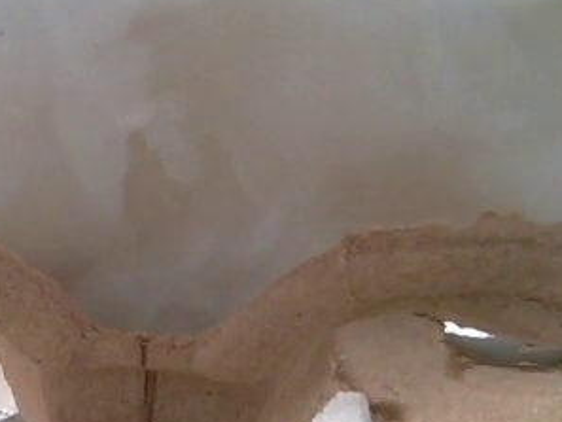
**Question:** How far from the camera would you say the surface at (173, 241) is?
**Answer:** 12.3 cm, roughly.

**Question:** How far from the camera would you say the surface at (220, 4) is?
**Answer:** 11.7 cm, roughly.

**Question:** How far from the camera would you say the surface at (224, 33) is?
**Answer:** 11.8 cm, roughly.

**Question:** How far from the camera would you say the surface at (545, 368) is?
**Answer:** 12.8 cm, roughly.

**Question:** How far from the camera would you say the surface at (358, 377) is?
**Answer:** 12.7 cm, roughly.

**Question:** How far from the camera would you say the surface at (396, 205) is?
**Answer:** 12.4 cm, roughly.

